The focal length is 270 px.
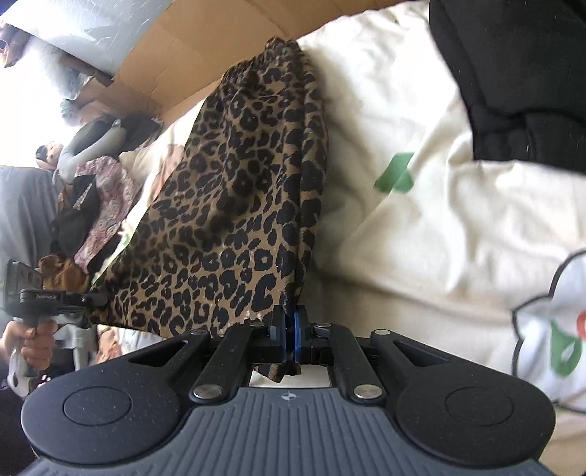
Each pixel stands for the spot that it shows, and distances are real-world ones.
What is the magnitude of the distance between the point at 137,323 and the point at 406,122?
0.343 metres

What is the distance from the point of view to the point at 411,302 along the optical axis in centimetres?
15.9

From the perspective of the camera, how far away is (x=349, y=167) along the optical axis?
21.7cm

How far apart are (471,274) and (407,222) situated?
59 millimetres

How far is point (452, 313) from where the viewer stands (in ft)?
0.455

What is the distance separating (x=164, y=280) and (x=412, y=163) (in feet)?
0.889

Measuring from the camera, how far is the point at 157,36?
0.396m

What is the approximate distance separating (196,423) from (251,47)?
1.859ft

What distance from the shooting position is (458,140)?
157mm

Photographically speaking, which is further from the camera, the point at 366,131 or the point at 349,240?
the point at 366,131

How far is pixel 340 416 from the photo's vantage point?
0.048m

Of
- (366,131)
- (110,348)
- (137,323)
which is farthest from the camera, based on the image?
(110,348)

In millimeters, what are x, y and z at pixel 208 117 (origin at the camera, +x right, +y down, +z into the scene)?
(-118, -190, 346)

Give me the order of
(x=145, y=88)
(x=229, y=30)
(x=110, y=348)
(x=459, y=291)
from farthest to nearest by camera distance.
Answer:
(x=145, y=88) > (x=110, y=348) > (x=229, y=30) > (x=459, y=291)

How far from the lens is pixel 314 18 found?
0.318 meters

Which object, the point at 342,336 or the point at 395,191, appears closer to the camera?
the point at 342,336

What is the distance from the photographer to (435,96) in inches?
6.90

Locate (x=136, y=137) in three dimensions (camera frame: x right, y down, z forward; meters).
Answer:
(-0.460, -0.336, 0.669)

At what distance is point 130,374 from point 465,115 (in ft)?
0.780

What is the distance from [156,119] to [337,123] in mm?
712

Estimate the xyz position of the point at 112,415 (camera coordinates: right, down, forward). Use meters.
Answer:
(-0.041, 0.038, 0.044)

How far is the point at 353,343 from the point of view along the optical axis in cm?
8.3

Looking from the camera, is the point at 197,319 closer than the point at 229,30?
Yes
